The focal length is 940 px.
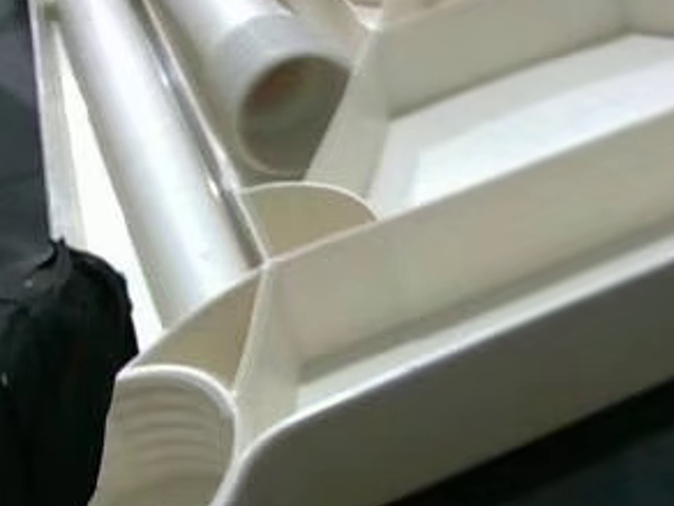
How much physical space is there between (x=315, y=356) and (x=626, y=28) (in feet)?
0.581

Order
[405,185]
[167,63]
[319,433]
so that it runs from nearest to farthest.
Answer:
[319,433]
[405,185]
[167,63]

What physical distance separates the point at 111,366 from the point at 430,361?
0.085 m

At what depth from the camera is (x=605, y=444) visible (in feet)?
0.640

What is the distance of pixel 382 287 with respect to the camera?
185 mm

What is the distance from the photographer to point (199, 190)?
26.4 cm

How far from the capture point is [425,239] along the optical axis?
177 mm

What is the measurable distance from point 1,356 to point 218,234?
0.168m

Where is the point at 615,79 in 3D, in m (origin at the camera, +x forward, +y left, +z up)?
(0.286, -0.086, 0.054)

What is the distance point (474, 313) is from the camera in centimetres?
18.2

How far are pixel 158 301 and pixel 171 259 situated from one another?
1.1 cm

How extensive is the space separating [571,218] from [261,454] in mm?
73

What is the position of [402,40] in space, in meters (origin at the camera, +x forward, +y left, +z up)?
(0.293, -0.021, 0.068)

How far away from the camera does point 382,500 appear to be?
7.56 inches

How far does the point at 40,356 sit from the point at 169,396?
0.094 meters

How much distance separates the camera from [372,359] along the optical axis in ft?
0.634

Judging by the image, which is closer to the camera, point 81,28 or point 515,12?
point 515,12

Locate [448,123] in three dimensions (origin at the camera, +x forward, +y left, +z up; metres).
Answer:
(0.290, -0.035, 0.041)

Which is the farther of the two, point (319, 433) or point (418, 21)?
point (418, 21)

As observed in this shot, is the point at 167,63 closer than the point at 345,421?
No

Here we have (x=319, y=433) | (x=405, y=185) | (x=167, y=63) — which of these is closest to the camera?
(x=319, y=433)

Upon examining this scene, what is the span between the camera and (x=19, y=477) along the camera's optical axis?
0.078 m

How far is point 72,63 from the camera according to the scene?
0.383 metres
